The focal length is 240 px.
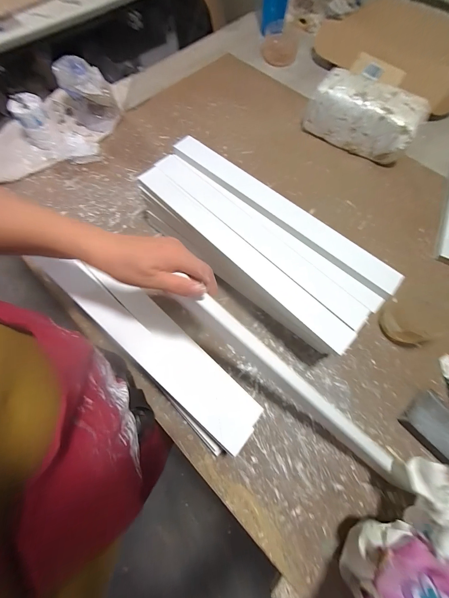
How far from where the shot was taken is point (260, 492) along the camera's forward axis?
1.143 ft

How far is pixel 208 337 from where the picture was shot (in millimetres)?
429

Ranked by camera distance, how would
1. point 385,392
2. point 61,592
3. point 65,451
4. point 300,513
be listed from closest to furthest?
point 61,592 → point 65,451 → point 300,513 → point 385,392

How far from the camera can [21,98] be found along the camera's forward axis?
559 millimetres

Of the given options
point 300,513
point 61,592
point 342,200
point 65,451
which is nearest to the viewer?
point 61,592

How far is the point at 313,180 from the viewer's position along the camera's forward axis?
570mm

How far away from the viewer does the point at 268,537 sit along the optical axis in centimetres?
33.1

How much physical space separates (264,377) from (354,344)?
17.5 cm

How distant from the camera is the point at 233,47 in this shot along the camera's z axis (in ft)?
2.555

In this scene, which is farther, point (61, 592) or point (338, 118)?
point (338, 118)

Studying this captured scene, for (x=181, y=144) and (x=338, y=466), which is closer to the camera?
(x=338, y=466)

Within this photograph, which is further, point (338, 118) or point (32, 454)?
point (338, 118)

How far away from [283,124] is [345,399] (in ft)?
2.238

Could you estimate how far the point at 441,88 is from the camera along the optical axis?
58.8cm

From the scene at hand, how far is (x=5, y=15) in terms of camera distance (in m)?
0.972

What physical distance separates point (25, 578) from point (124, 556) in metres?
1.266

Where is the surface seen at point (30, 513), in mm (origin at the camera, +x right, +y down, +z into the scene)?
(-111, 123, 136)

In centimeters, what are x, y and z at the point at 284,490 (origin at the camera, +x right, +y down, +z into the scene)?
(8.8, 28.2, 35.1)

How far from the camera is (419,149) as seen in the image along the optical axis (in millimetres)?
618

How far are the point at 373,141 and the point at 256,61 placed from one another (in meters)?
0.511

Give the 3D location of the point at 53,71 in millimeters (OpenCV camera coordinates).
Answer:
(-400, -534, 556)

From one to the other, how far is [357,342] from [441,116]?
680 millimetres

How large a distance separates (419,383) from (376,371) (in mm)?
73
